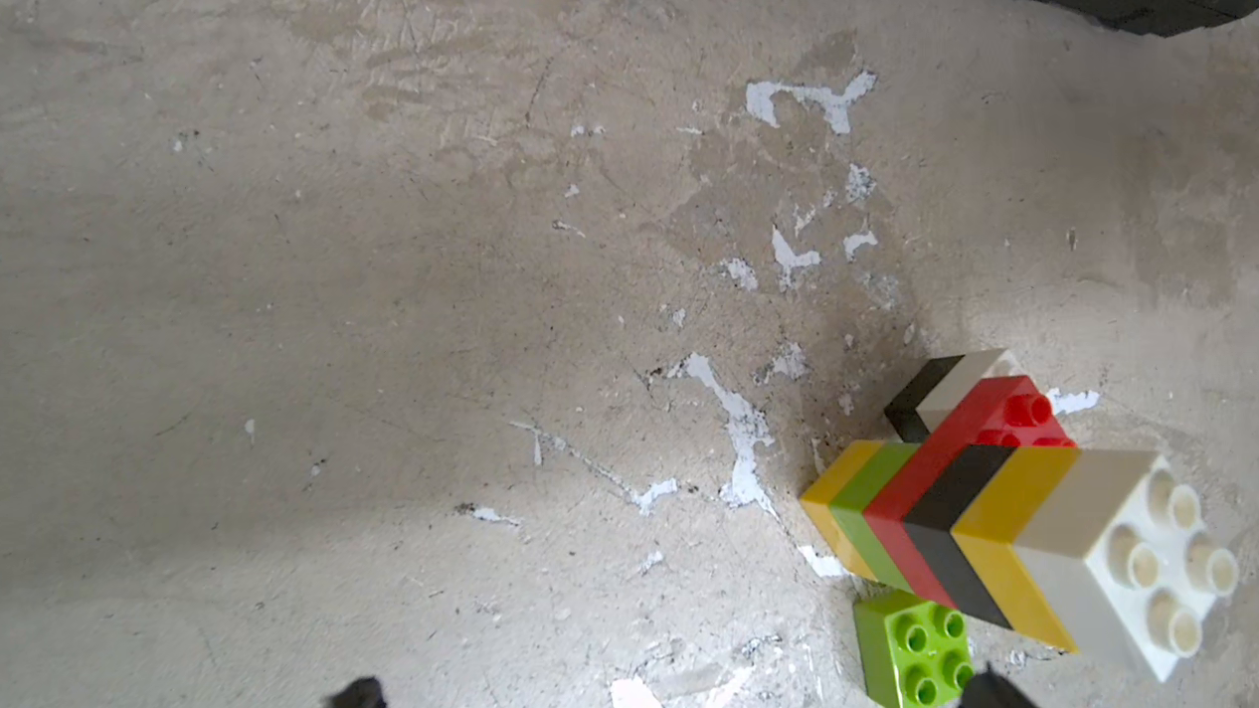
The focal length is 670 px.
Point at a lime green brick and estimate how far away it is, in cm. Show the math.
Location: (916, 658)
Edge pixels: (862, 662), (967, 642)
Apparent span = sqrt((967 - 862)^2 + (662 - 642)^2) = 107 px
True span ≈ 3.7 cm
Distance from the camera = focal length * true span / apparent span = 670 * 3.7 / 107 = 23.2 cm
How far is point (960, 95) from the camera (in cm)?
28.7
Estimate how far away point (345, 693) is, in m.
0.088
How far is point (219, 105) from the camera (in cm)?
19.2
